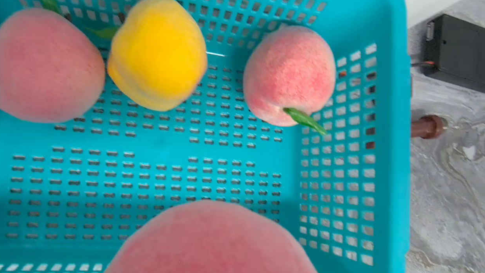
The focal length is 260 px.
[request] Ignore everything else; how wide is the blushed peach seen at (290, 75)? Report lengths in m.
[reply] about 0.07 m
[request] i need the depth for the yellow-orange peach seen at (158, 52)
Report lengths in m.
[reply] about 0.18 m
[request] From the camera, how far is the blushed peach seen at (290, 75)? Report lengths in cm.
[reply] about 20 cm
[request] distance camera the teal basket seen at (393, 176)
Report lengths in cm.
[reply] about 19 cm
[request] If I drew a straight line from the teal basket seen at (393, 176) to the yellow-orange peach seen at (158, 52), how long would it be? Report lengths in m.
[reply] about 0.19 m
